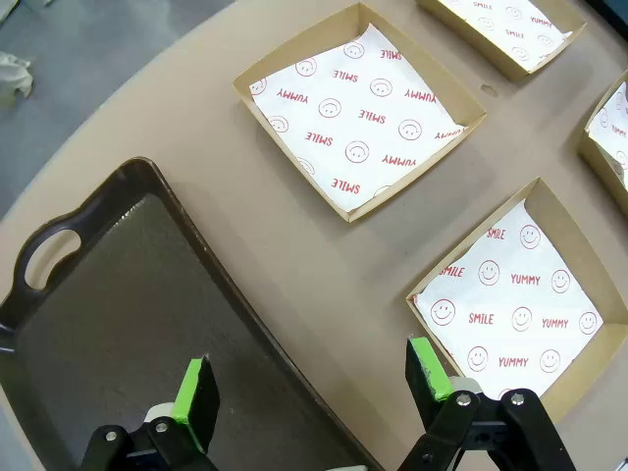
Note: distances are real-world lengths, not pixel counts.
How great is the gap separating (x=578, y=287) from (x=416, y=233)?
14.4cm

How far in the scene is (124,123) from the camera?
0.291 m

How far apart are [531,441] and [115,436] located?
115mm

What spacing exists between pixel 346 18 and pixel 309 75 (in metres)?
0.060

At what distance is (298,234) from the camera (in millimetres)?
253

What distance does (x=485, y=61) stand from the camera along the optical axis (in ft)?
0.854

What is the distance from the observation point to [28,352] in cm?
26.2

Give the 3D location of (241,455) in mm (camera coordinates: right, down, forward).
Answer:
(-53, 160, 227)

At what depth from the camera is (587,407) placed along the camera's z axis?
20.5 cm

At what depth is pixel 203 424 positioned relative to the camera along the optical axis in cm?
10.7

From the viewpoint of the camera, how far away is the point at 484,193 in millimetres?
243

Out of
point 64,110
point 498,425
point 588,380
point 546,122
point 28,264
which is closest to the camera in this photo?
point 498,425

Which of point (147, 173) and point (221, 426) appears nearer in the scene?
point (221, 426)

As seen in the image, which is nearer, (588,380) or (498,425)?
(498,425)

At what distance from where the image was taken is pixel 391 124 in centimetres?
25.8

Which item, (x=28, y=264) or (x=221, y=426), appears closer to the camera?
(x=221, y=426)

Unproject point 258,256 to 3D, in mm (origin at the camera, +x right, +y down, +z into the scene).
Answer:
(-39, 12, 254)

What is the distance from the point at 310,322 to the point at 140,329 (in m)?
0.135

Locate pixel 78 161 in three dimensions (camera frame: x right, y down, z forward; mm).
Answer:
(-231, -78, 292)

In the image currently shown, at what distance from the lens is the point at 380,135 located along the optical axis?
257mm

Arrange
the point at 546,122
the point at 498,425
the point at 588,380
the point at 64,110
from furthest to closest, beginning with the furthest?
the point at 64,110
the point at 546,122
the point at 588,380
the point at 498,425

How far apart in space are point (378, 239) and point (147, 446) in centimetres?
19.7

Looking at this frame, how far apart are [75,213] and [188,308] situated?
132 millimetres
